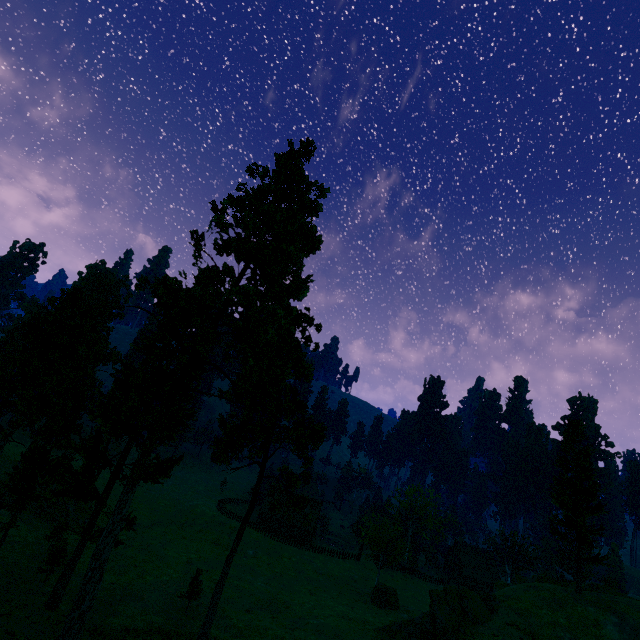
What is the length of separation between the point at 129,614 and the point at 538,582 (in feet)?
134

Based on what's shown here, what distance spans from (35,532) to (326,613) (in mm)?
36323

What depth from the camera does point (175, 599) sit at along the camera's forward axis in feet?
109

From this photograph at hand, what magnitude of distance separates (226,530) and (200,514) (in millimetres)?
6282

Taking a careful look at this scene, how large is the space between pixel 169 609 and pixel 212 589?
24.7 ft

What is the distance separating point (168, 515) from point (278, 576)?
73.9ft

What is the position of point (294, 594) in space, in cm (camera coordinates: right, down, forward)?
(-331, 3568, 4159)

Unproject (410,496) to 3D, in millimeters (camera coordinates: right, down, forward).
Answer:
(19214, 37472, 67938)

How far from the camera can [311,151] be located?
3012cm

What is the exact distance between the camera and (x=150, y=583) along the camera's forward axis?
3500 centimetres

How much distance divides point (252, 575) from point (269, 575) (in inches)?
129

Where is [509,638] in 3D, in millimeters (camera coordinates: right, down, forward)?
(14129, 23748, 23859)

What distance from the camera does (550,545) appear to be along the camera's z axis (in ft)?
258

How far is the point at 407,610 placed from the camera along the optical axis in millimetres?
42375

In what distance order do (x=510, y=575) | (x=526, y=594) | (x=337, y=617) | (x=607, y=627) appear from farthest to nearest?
(x=510, y=575) > (x=337, y=617) > (x=526, y=594) > (x=607, y=627)

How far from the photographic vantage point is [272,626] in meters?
31.7

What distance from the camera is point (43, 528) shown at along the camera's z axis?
40.6 m

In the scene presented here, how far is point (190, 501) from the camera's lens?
66125 millimetres

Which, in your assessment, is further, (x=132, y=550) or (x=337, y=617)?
(x=132, y=550)

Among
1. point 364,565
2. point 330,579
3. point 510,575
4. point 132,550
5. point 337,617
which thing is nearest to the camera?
point 337,617

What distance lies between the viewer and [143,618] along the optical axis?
93.2 feet

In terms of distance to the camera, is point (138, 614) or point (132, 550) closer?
point (138, 614)

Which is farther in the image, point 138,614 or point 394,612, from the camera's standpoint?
point 394,612
